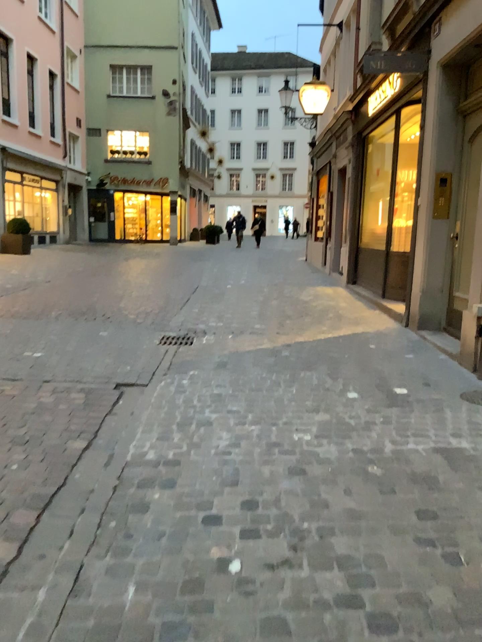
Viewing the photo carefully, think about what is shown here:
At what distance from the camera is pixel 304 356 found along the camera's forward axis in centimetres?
459

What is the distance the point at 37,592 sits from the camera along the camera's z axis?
1784 mm

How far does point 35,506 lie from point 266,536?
1.00 metres

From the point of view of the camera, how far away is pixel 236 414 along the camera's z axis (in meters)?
3.39

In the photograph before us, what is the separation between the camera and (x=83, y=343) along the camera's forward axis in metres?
4.61

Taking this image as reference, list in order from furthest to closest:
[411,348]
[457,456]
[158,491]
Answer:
[411,348] > [457,456] > [158,491]

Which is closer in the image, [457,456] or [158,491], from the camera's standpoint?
[158,491]

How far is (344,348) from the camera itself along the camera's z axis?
4781mm

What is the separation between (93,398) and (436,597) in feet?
8.04

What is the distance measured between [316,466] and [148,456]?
0.86m

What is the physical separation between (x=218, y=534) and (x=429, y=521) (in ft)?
2.86

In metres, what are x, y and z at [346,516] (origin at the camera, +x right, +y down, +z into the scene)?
(0.45, 0.85, 2.24)

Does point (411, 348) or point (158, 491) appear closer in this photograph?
point (158, 491)

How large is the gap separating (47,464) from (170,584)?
1.12 metres

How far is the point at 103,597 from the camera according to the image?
1.77 meters

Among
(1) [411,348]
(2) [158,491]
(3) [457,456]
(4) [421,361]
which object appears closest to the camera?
(2) [158,491]

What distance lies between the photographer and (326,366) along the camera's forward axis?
14.4ft

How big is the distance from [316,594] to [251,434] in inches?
52.8

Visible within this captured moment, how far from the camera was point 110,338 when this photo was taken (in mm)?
4770

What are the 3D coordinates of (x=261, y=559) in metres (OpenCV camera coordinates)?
(0.08, 0.90, 1.97)

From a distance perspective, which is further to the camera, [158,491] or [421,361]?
[421,361]

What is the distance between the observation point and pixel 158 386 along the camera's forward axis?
3.86 m

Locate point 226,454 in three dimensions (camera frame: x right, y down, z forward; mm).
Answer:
(-74, 738, 2820)
